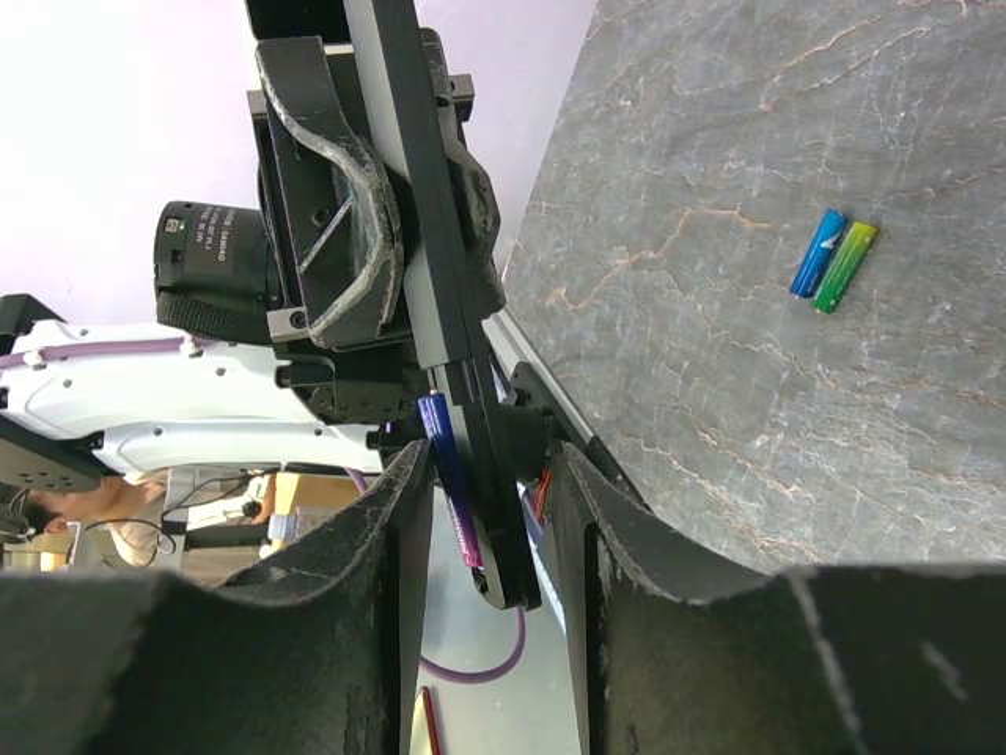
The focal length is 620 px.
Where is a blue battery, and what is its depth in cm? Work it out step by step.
Pixel: (822, 247)
Opposite edges: (799, 297), (839, 211)
Size in pixels = sqrt((839 - 799)^2 + (297 - 211)^2) = 95 px
True size ≈ 4.3 cm
Depth = focal length * true size / size in pixels = 620 * 4.3 / 95 = 28.1 cm
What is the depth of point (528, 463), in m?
0.494
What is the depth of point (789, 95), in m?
0.339
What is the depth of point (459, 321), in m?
0.126
